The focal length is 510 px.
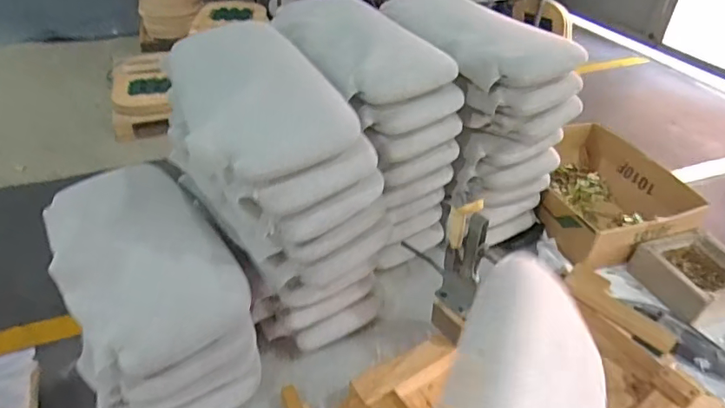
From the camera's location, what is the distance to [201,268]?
74.1 cm

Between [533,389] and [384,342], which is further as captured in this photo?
[384,342]

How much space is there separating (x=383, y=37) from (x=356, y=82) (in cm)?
14.0

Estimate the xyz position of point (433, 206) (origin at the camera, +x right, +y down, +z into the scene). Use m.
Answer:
(0.143, 0.004, 1.034)

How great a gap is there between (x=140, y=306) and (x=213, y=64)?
39.8 centimetres

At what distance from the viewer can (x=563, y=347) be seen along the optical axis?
1.237 feet

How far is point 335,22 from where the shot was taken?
1.00 m

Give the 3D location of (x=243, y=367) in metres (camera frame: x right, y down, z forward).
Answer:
(-0.182, 0.249, 0.770)

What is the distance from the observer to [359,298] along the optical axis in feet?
2.92

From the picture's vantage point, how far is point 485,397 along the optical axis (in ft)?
0.97

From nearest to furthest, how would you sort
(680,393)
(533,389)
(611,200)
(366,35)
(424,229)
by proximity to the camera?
(533,389), (680,393), (366,35), (424,229), (611,200)

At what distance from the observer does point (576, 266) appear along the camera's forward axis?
3.166 ft

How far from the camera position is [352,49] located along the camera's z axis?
0.91m

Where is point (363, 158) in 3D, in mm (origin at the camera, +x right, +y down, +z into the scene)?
(1, -67, 737)

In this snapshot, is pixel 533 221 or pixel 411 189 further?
pixel 533 221

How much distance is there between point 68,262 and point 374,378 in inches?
19.65

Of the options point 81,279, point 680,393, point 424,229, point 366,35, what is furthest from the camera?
point 424,229

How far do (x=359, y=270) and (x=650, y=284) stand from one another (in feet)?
2.00

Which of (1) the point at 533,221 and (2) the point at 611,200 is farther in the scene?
(2) the point at 611,200

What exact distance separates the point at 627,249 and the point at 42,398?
1685 mm

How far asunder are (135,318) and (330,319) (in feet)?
1.03

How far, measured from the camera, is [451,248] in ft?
2.67

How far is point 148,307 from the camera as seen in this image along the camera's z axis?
690 millimetres
